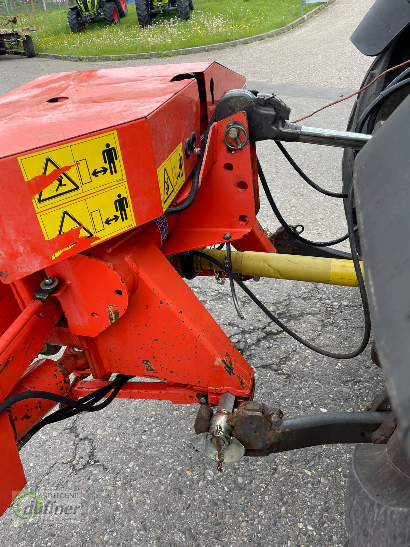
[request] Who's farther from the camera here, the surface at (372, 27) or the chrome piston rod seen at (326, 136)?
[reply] The surface at (372, 27).
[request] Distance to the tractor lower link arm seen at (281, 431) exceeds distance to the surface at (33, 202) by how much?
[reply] Roughly 0.3 metres.
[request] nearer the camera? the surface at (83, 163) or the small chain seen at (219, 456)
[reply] The surface at (83, 163).
